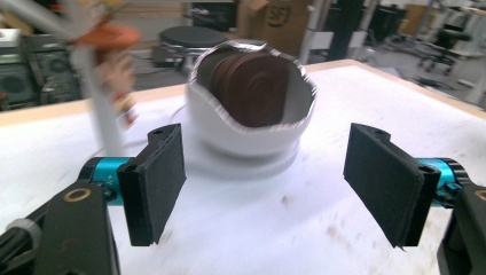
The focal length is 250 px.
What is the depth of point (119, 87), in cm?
17.7
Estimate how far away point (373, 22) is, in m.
3.419
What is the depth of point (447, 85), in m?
2.708
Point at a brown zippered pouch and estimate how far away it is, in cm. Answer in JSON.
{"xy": [250, 75], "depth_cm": 24.9}
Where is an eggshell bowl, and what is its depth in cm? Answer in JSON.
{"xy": [238, 140], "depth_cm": 23.2}
